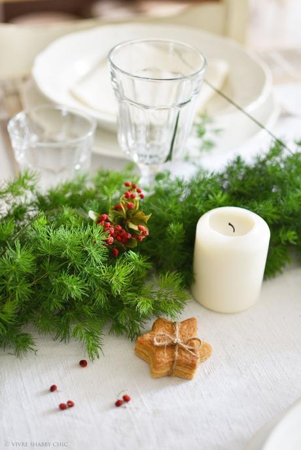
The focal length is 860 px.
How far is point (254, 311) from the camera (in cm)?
69.3
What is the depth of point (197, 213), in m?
0.694
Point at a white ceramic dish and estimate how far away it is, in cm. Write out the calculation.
Location: (209, 160)
Edges: (23, 105), (266, 136)
Size in pixels = √((266 − 23)² + (136 − 105)²) = 245 px
True size ≈ 24.4 cm
Depth = focal length × true size ÷ size in pixels = 860 × 24.4 ÷ 245 = 85.6 cm
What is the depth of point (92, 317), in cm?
65.7
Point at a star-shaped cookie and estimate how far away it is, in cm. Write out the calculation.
Location: (172, 351)
Edges: (135, 347), (211, 350)
Size in pixels = √((211 − 135)² + (350 − 347)²) = 76 px
True size ≈ 5.7 cm
Depth = focal length × true size ÷ size in pixels = 860 × 5.7 ÷ 76 = 64.5 cm
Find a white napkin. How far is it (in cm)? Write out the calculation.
Location: (105, 97)
Edges: (71, 92), (226, 78)
Size in pixels = √((226 − 71)² + (92 − 78)²) = 156 px
True size ≈ 16.0 cm
Depth = focal length × true size ÷ size in pixels = 860 × 16.0 ÷ 156 = 88.2 cm
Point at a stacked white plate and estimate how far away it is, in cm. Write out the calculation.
Location: (96, 49)
Edges: (33, 64), (273, 96)
Size in pixels = √((273 − 33)² + (96 − 64)²) = 242 px
True size ≈ 25.7 cm
Depth = focal length × true size ÷ size in pixels = 860 × 25.7 ÷ 242 = 91.3 cm
